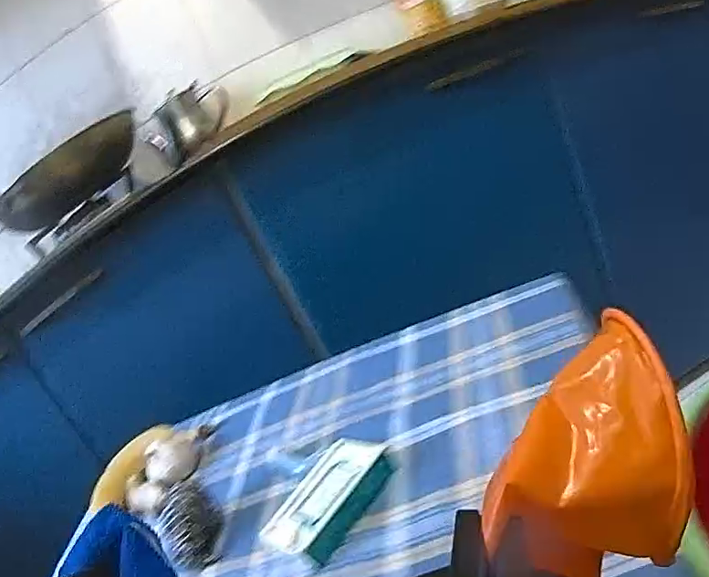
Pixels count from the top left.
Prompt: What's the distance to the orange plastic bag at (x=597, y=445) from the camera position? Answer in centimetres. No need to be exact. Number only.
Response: 10

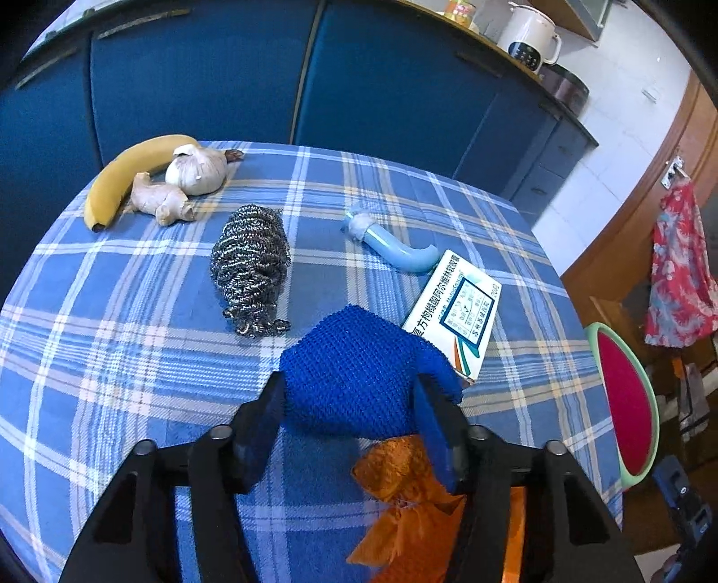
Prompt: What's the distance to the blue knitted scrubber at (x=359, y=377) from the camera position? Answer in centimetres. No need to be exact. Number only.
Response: 11

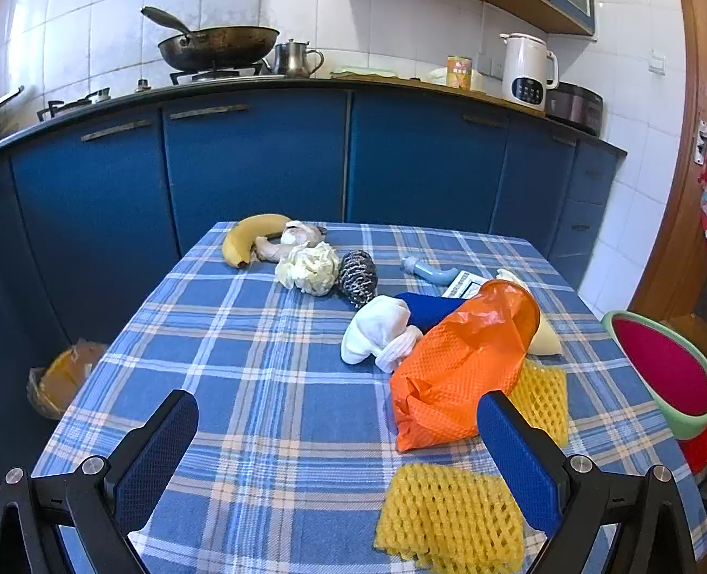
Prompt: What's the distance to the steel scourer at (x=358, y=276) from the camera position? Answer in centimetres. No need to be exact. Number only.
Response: 34

